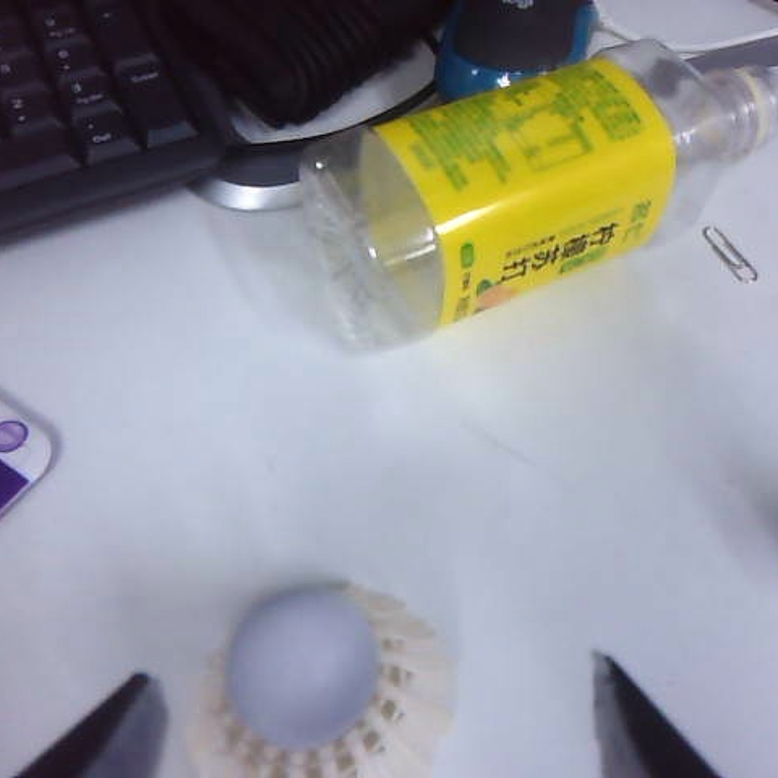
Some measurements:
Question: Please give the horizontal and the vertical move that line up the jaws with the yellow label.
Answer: Go 3.5 cm to the right and 3.0 cm up.

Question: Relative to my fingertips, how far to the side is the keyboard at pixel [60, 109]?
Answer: 12.2 cm to the left, roughly.

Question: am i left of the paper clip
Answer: Yes.

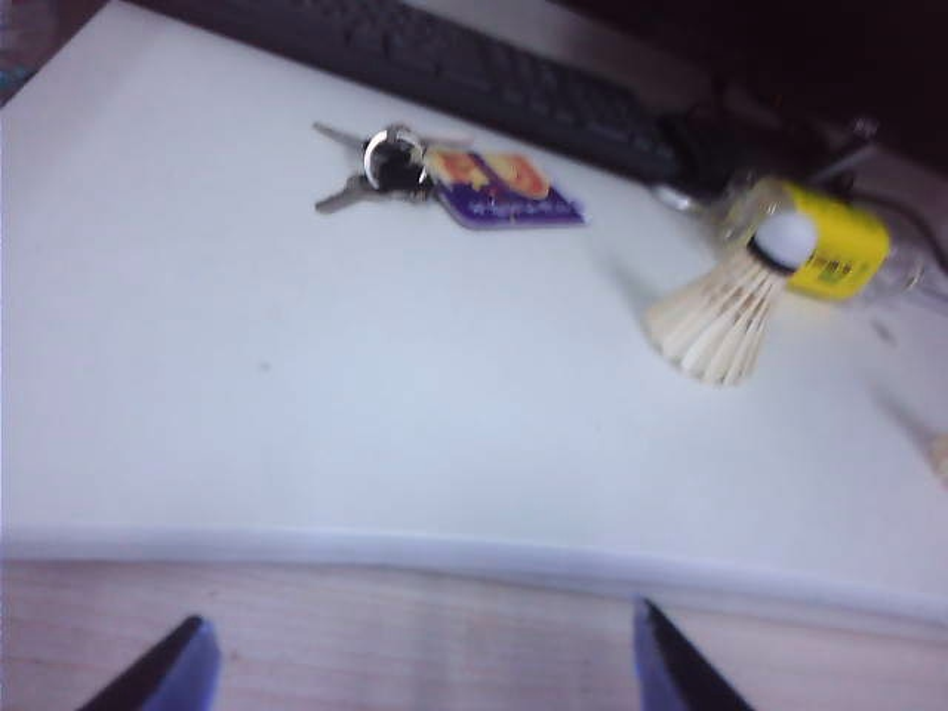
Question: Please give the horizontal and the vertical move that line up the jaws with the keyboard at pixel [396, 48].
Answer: Go 5.2 cm to the left and 4.3 cm up.

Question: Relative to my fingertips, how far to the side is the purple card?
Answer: 1.0 cm to the right, roughly.

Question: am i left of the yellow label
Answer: Yes.

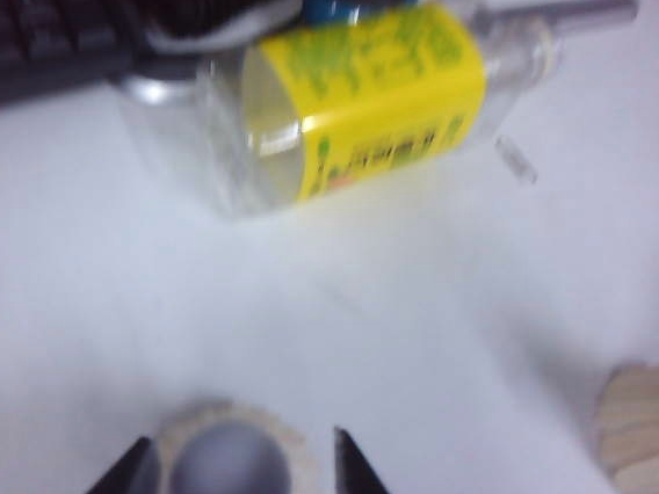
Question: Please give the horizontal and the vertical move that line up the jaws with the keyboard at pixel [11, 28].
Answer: Go 11.2 cm to the left and 4.9 cm up.

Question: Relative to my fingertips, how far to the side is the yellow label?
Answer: 4.1 cm to the right, roughly.

